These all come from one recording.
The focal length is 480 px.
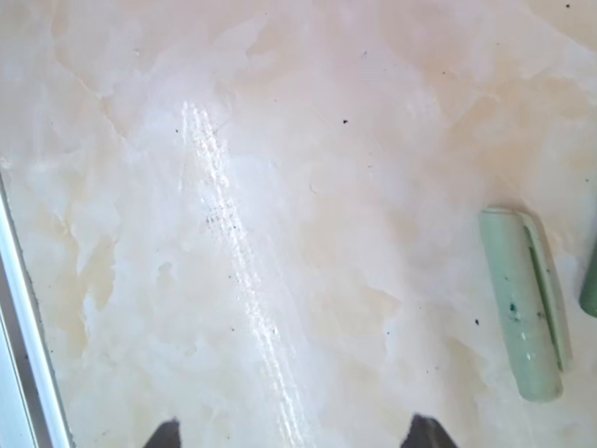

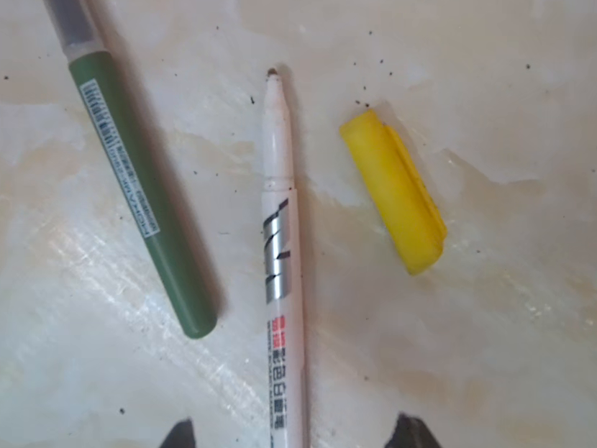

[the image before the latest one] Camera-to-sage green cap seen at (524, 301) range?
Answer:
15.1cm.
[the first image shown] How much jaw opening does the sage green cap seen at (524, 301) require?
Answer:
2.1cm.
